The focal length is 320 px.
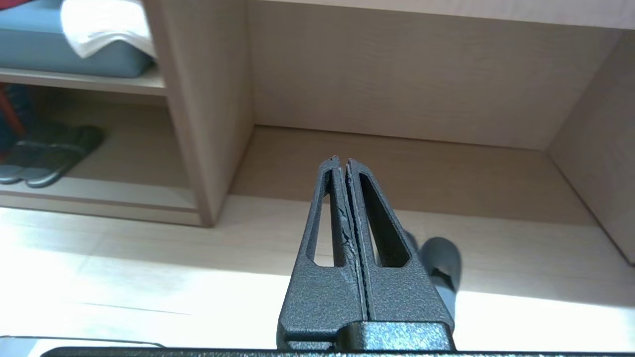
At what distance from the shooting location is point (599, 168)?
1001mm

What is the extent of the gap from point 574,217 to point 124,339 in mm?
1286

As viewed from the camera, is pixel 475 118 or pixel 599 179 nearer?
pixel 599 179

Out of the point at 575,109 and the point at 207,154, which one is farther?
the point at 575,109

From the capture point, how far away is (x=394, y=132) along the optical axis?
4.137 feet

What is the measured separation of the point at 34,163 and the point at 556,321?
1.45m

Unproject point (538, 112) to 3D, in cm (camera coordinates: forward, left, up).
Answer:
(114.9, -79.6, 23.8)

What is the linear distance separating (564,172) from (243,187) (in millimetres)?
1136

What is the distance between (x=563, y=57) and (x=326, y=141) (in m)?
0.83

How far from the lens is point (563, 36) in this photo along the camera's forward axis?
0.98 metres

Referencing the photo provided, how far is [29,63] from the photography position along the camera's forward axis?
0.64m

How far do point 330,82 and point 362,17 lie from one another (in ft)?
0.78

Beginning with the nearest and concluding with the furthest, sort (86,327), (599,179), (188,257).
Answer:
1. (86,327)
2. (188,257)
3. (599,179)

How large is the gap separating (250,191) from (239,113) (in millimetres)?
258

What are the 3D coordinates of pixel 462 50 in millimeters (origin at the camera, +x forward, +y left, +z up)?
(1035, -469, 415)

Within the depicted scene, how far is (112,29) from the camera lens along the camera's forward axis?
59.4 cm

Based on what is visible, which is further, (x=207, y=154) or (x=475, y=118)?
(x=475, y=118)

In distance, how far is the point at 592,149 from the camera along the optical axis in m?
1.03

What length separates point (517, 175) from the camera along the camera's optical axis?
114.2 cm

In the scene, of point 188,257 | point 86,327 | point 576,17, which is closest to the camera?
point 576,17

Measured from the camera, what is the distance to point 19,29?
2.001 ft

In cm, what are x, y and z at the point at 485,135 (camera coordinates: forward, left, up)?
(123.3, -64.6, 16.8)

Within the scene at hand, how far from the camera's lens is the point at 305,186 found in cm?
105.5
